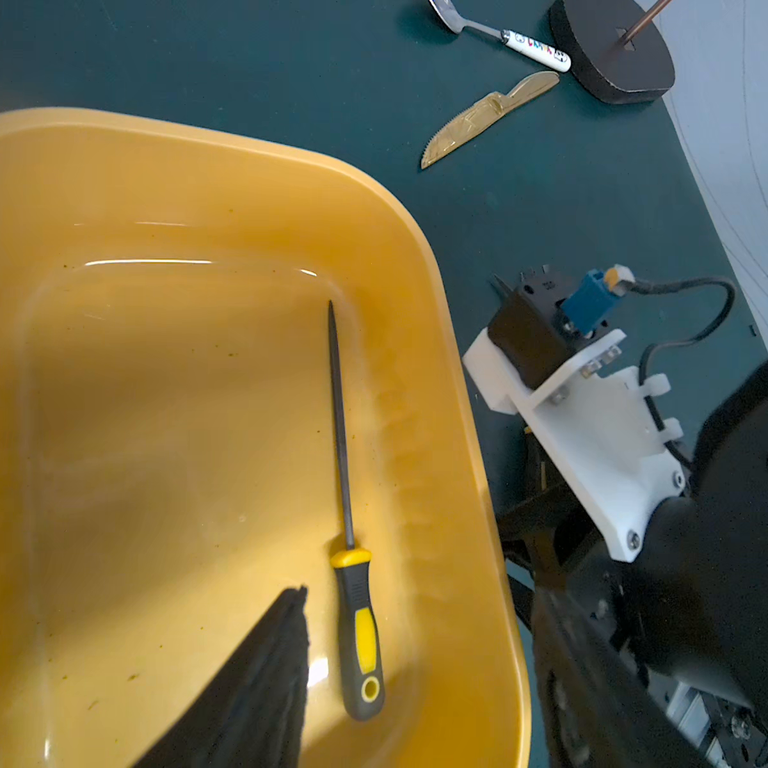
lateral and vertical fingertip move to the yellow storage box seen at [150, 146] (centimeters; positive means left and down): 9.1, -8.7
the yellow storage box seen at [150, 146] depth from viewpoint (centimeters): 14.1
